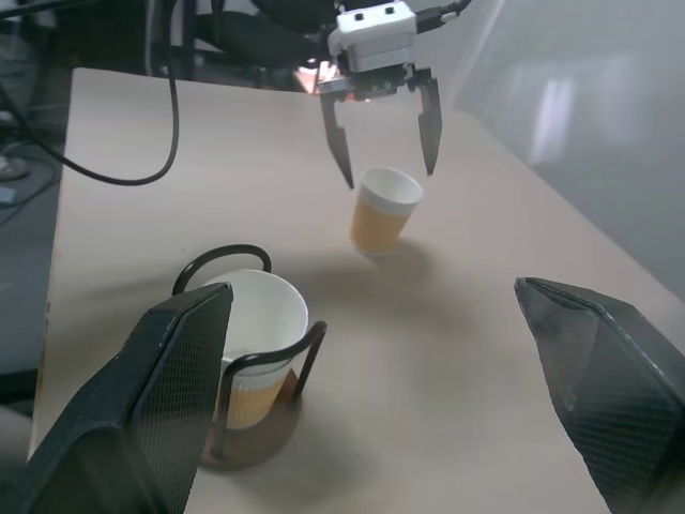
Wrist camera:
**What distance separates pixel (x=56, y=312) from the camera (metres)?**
0.329 m

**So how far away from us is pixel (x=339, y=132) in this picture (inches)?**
12.7 in

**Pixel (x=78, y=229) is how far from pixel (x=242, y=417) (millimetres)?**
254 mm

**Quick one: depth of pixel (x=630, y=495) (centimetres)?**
6.6 cm

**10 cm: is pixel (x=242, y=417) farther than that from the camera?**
yep

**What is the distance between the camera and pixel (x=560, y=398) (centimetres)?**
8.3 cm

